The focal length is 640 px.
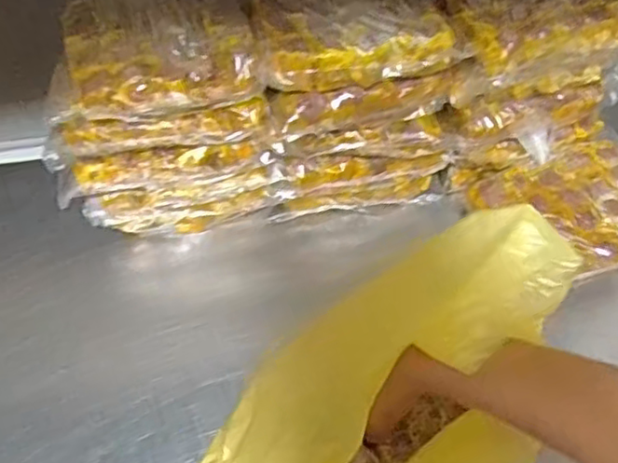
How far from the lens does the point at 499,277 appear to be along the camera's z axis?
33.1cm

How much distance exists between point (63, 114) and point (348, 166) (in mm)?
226

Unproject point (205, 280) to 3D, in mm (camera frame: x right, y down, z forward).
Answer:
(-99, 48, 621)

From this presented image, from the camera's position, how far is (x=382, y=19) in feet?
1.619

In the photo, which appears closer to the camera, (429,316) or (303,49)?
(429,316)

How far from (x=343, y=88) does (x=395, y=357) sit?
9.13 inches

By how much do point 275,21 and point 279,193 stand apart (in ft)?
0.455

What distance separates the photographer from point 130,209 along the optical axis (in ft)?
1.821

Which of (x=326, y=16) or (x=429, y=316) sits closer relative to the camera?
(x=429, y=316)

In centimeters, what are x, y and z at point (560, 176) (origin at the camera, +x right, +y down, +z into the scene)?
(22.2, -4.8, 55.1)

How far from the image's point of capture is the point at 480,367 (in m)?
0.329

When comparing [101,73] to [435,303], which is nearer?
[435,303]

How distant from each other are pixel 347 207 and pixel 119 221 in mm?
200

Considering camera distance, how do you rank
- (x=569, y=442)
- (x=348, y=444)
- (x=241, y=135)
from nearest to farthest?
1. (x=569, y=442)
2. (x=348, y=444)
3. (x=241, y=135)

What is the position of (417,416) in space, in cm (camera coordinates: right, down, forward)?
(8.0, 13.6, 45.6)

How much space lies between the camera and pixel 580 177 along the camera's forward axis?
0.547 metres

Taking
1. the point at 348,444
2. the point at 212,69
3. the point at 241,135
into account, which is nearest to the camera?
the point at 348,444

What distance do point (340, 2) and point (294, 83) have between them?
81 millimetres

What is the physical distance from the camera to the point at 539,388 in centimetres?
31.1

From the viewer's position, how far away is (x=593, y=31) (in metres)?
0.502

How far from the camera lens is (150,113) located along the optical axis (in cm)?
48.4

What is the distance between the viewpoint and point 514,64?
0.495 m

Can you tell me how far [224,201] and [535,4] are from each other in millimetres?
310
